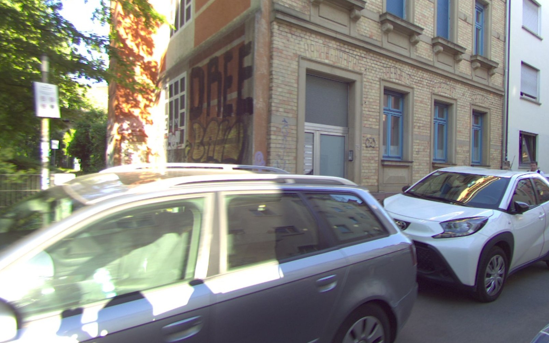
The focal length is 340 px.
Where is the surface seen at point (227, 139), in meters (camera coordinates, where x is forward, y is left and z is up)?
(7.39, 1.03, 0.68)

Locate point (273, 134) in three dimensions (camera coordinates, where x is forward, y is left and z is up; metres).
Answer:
(6.49, 0.02, 0.69)

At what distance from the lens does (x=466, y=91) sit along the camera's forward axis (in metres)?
10.6

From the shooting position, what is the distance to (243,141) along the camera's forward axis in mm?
6766

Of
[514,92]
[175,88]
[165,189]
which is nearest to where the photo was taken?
[165,189]

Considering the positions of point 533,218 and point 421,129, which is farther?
point 421,129

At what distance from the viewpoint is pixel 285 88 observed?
6.65m

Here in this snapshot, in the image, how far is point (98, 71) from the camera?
626 centimetres

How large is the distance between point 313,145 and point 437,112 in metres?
5.12

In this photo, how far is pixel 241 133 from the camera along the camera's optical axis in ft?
22.4

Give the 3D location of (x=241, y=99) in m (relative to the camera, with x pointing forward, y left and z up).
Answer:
(6.84, 0.67, 1.40)

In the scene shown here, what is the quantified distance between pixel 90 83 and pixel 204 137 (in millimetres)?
2697

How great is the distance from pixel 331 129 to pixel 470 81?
6.10m

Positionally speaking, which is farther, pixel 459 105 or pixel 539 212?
pixel 459 105

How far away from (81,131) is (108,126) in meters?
9.90

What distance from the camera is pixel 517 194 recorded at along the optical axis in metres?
4.51

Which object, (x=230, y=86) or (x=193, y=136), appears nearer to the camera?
(x=230, y=86)

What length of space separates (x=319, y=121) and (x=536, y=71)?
499 inches

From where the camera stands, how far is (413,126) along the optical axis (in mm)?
9083

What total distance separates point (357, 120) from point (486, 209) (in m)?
4.12

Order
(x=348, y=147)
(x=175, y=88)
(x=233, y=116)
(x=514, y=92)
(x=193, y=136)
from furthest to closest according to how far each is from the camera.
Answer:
(x=514, y=92)
(x=175, y=88)
(x=193, y=136)
(x=348, y=147)
(x=233, y=116)

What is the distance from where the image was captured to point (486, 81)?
1124 cm

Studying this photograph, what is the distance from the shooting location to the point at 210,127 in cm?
809
